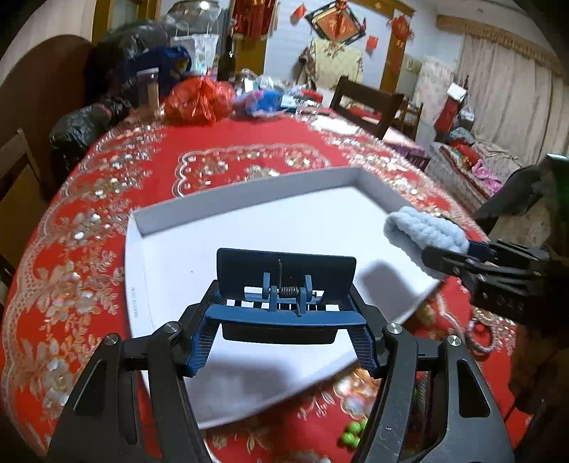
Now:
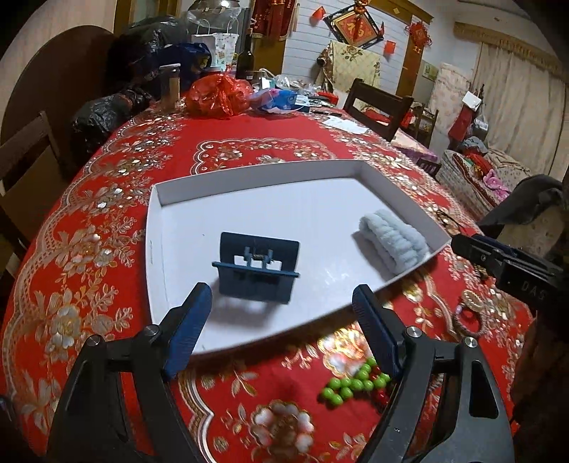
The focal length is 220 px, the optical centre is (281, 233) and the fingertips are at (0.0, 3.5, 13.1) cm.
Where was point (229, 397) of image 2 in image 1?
[245, 454]
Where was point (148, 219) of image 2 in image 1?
[126, 254]
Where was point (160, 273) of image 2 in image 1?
[147, 319]
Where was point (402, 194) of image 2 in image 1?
[404, 202]
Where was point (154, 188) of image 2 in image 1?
[132, 216]
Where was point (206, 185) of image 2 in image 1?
[190, 208]
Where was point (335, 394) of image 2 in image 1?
[356, 438]
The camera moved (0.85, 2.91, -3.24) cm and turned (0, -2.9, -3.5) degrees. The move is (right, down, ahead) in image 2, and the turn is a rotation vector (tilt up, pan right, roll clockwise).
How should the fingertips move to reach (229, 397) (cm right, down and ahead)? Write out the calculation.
In image 1: (245, 454)
Lens distortion: too large to triangulate
Depth ~ 12.4 cm
Right of the camera ~ -3.7 cm
Down from the camera ~ 12.0 cm
From the fingertips = (right, down, depth) - fingertips = (-3.7, 12.0, 12.4) - (0.0, 3.5, 13.1) = (-3.7, 8.5, -0.7) cm
Would closing now pinch that exact spot? no
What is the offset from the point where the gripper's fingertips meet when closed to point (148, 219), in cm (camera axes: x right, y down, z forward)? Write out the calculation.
In image 1: (126, 254)
Lens distortion: too large to triangulate
Depth ~ 19.2 cm
Right of the camera ~ -13.4 cm
Down from the camera ~ -1.4 cm
From the fingertips = (right, down, depth) - fingertips = (-13.4, -1.4, 19.2) - (0.0, 3.5, 13.1) = (-13.4, -4.9, 6.1) cm
Would closing now pinch that exact spot? no
